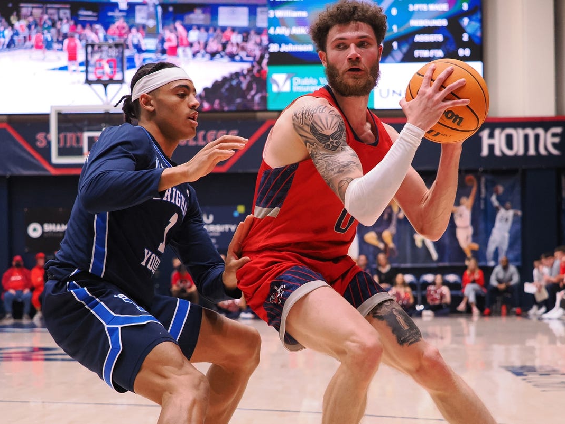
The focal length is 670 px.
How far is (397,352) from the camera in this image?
307 centimetres

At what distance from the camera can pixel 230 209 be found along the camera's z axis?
15.7m

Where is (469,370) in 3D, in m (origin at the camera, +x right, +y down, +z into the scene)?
(1.86, 1.58, 6.71)

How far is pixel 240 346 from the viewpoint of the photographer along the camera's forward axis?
11.1ft

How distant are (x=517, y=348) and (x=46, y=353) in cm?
589

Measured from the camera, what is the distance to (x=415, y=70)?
15276 mm

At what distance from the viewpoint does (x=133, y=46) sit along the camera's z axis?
15617mm

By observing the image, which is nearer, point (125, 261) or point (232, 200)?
point (125, 261)

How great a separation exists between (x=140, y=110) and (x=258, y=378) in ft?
12.0

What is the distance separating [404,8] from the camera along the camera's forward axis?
15.6 m

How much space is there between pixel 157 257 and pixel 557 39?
50.8 feet

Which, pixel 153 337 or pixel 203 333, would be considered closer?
pixel 153 337

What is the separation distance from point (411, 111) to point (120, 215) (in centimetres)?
140

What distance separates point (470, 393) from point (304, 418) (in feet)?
5.88

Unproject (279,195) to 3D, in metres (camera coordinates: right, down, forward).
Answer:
(-0.01, -0.08, 3.21)

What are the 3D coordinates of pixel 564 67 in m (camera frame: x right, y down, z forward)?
(6.75, -3.45, 16.14)

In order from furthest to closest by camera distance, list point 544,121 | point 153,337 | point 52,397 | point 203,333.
point 544,121 > point 52,397 > point 203,333 > point 153,337

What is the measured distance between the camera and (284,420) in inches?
182

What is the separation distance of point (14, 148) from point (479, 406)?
13.7 m

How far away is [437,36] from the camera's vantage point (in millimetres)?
15571

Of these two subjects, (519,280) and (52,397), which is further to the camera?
(519,280)

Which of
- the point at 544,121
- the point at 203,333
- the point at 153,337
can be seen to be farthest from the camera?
the point at 544,121

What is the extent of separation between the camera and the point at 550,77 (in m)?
15.6
